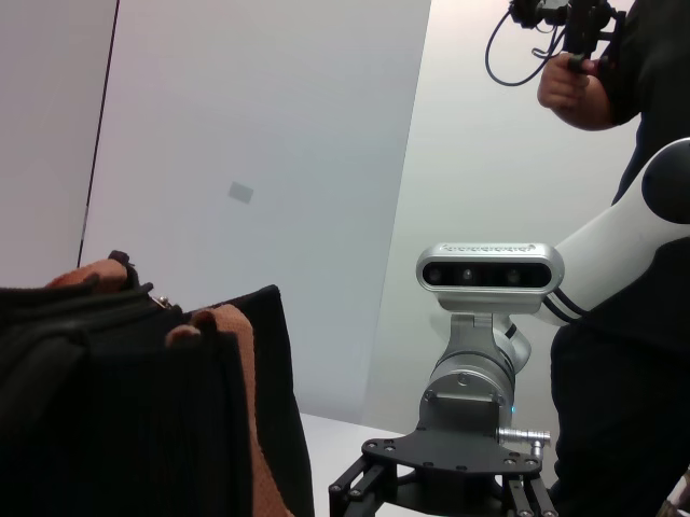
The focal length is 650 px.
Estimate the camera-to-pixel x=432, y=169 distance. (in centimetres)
~165 centimetres
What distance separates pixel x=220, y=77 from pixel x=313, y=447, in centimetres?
~48 centimetres
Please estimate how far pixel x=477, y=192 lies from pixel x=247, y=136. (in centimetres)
~90 centimetres
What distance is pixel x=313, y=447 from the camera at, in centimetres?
~76 centimetres
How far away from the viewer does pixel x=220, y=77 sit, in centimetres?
~86 centimetres
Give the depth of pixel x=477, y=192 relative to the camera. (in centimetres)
~164 centimetres
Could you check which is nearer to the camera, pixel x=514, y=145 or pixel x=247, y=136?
Pixel x=247, y=136
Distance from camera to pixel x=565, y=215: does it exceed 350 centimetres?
Nope
